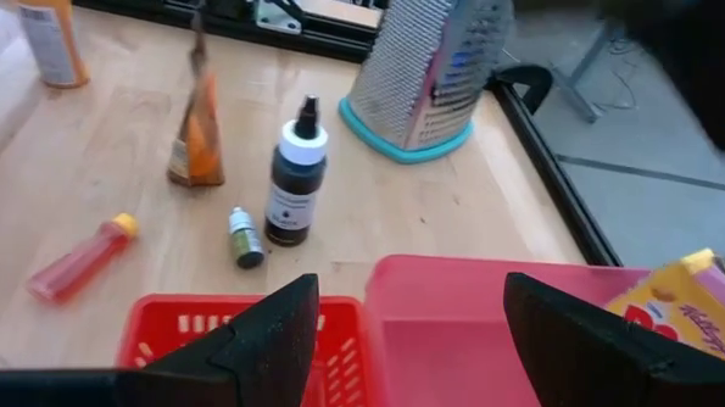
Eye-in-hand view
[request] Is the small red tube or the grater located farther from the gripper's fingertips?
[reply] The grater.
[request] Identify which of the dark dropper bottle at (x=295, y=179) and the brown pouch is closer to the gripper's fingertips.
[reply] The dark dropper bottle.
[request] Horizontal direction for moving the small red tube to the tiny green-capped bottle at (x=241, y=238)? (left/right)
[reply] Right.
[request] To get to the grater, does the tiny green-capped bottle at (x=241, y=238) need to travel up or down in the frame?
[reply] Up.
